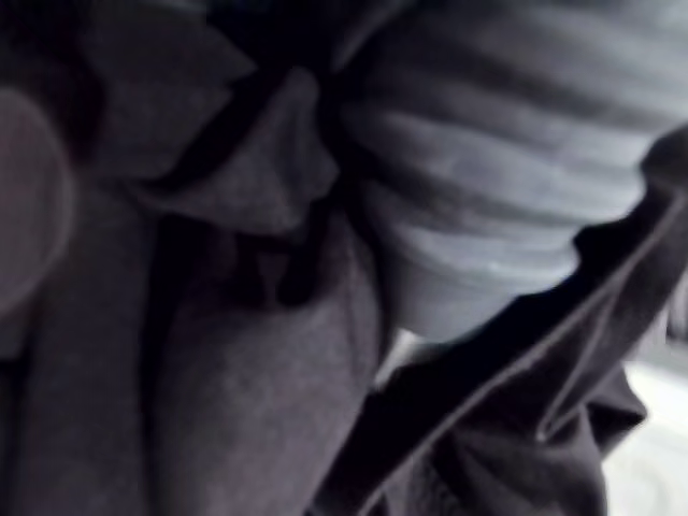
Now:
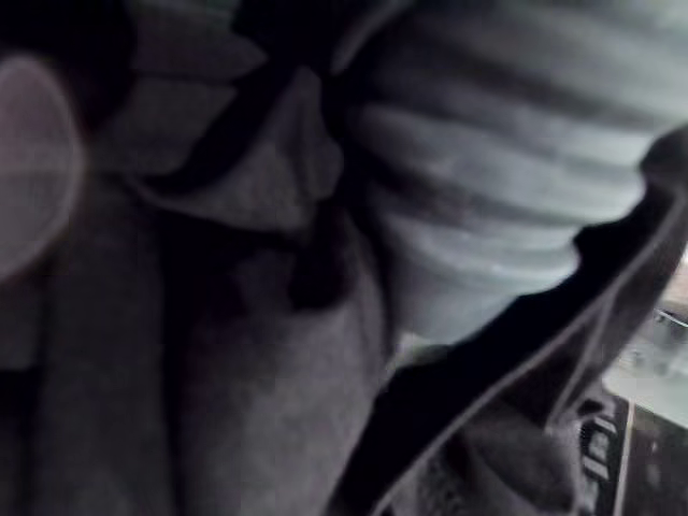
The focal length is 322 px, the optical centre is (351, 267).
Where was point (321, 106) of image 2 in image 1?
on the gripper
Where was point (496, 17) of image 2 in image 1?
on the gripper
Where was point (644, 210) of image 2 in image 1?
on the gripper
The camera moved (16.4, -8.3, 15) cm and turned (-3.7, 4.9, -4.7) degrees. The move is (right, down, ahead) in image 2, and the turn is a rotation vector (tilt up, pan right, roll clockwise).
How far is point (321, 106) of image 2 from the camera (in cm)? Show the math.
Match in image 1: it moves with the camera, so can't triangulate
Estimated depth ≈ 6.2 cm
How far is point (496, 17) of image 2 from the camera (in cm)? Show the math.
Match in image 1: it moves with the camera, so can't triangulate
Estimated depth ≈ 4.3 cm
